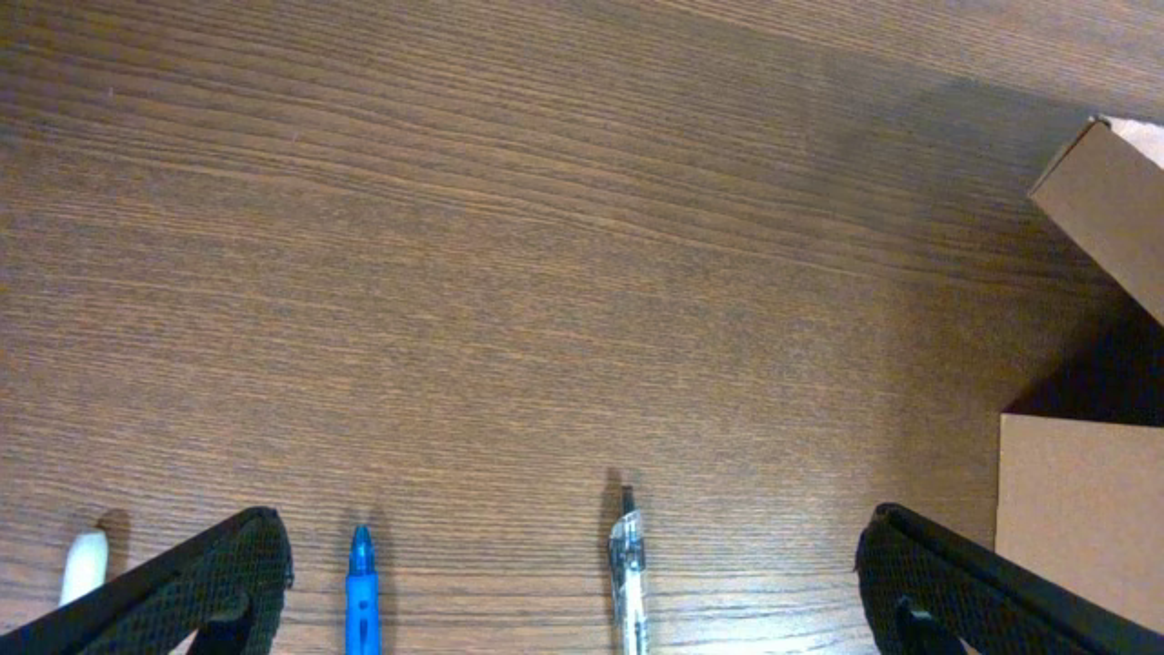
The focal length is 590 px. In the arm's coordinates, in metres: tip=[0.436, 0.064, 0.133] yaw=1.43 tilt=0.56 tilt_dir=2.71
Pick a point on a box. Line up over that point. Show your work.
Box: pixel (1081, 439)
Going straight down, the gripper lands at: (516, 438)
Error right in the picture ≈ 0.228 m
Error up in the picture ≈ 0.001 m
Picture right, in the arm's axes = (cos(yaw), sin(yaw)) = (cos(1.43), sin(1.43)) = (0.140, 0.990)
Picture up, in the arm's axes = (-sin(yaw), cos(yaw)) = (-0.990, 0.140)
Move = error right · picture right + error up · picture up = 0.228 · (0.140, 0.990) + 0.001 · (-0.990, 0.140) = (0.031, 0.226) m
New position = tip + move = (0.436, 0.064) + (0.031, 0.226) = (0.467, 0.290) m
Distance to move = √(0.031² + 0.226²) = 0.228 m
Lined up to begin with (within 0.02 m)? 0.228 ≥ 0.02, so no
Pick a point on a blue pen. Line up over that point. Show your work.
Blue pen: pixel (361, 563)
Going straight down, the gripper lands at: (516, 438)
Error right in the picture ≈ -0.057 m
Error up in the picture ≈ -0.044 m
Picture right, in the arm's axes = (cos(yaw), sin(yaw)) = (cos(1.43), sin(1.43)) = (0.140, 0.990)
Picture up, in the arm's axes = (-sin(yaw), cos(yaw)) = (-0.990, 0.140)
Move = error right · picture right + error up · picture up = -0.057 · (0.140, 0.990) + (-0.044) · (-0.990, 0.140) = (0.036, -0.063) m
New position = tip + move = (0.436, 0.064) + (0.036, -0.063) = (0.472, 0.001) m
Distance to move = √(0.036² + (-0.063)²) = 0.073 m
Lined up to begin with (within 0.02 m)? 0.073 ≥ 0.02, so no
